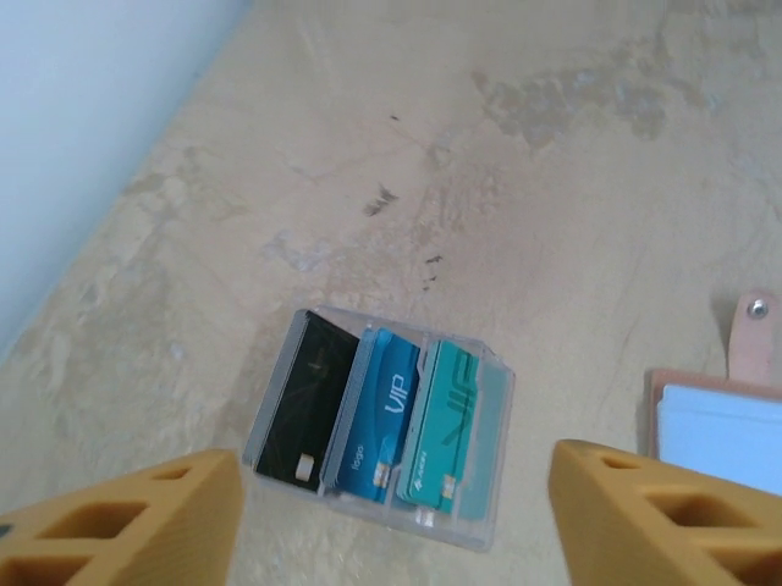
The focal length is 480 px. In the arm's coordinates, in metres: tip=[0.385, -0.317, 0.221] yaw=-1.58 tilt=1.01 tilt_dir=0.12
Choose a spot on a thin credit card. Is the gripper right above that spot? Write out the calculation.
Thin credit card: at (370, 430)
Spot straight below the gripper: (465, 535)
Gap right in the image ≈ -0.042 m
Gap up in the image ≈ 0.047 m
Image right, in the arm's axes = (cos(yaw), sin(yaw)) = (cos(-1.58), sin(-1.58)) = (-0.009, -1.000)
Image up, in the arm's axes = (-sin(yaw), cos(yaw)) = (1.000, -0.009)
Move = gap right × image right + gap up × image up = -0.042 × (-0.009, -1.000) + 0.047 × (1.000, -0.009) = (0.047, 0.042) m
Goal = tip + move = (0.385, -0.317) + (0.047, 0.042) = (0.432, -0.275) m
Distance to move = √(0.047² + 0.042²) = 0.063 m
Lined up (within 0.02 m)? 0.063 ≥ 0.02, so no
